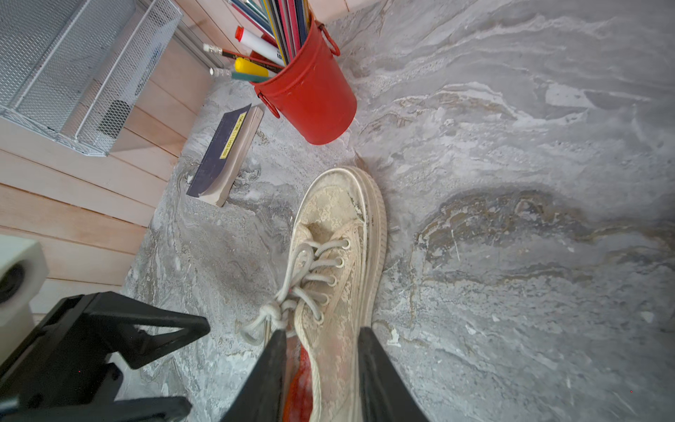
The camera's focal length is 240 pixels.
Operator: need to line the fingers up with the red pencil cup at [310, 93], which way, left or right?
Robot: Pretty sure it's left.
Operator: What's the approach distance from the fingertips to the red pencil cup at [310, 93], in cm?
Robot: Something like 23.4 cm.
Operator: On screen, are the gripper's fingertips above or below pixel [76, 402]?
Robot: In the frame, the gripper's fingertips are above pixel [76, 402].
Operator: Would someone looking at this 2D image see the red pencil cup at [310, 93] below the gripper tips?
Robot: No.
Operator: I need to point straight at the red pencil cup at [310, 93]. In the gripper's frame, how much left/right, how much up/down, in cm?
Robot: Move 1.8 cm left and 7.7 cm up.
